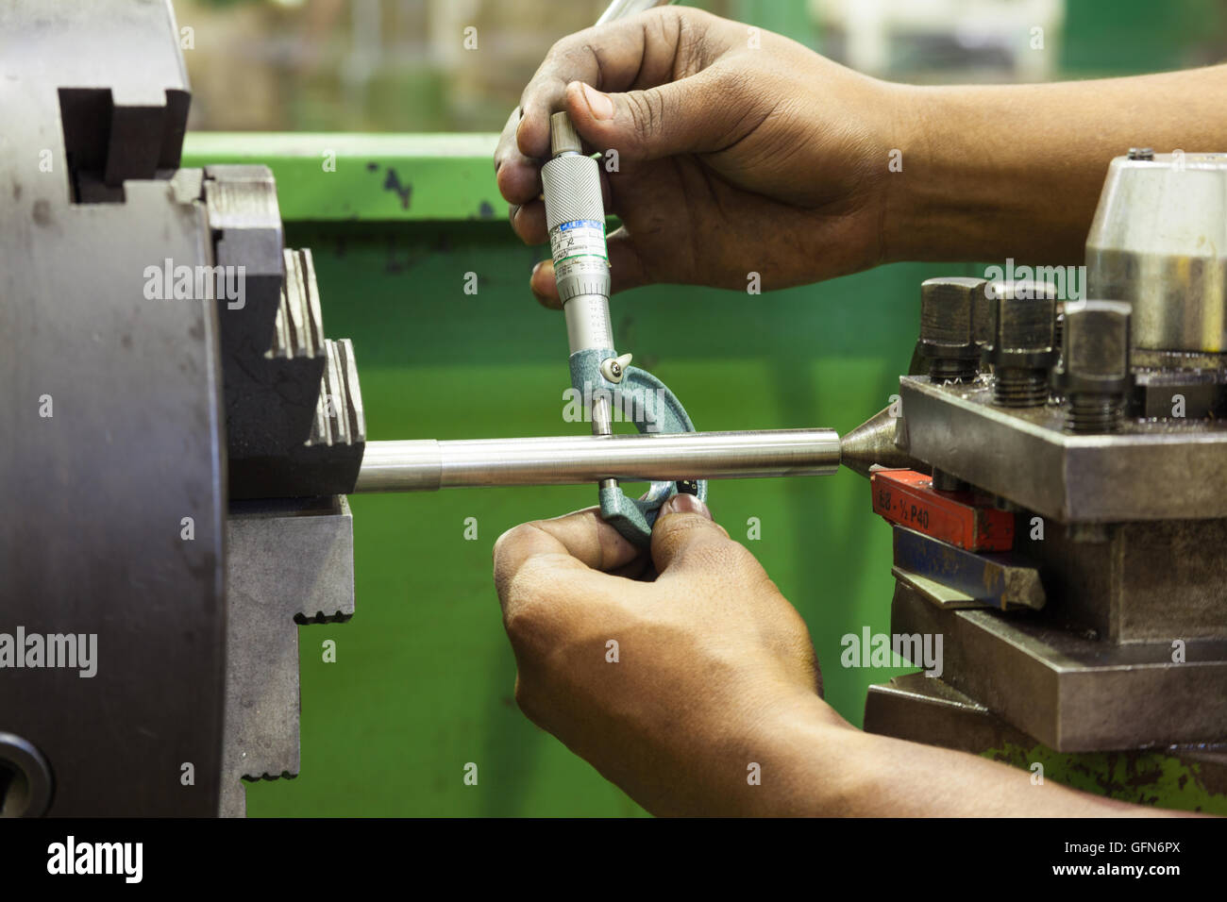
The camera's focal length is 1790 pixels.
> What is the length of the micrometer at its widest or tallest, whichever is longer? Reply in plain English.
149 mm or so.
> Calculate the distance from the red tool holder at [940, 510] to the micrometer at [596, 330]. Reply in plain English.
I'd say 162 mm.
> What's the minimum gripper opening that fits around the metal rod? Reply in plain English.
Looks like 14 mm.
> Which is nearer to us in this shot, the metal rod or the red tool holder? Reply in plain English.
The red tool holder is nearer the lens.
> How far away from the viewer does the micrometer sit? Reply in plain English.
I'd estimate 611 mm.
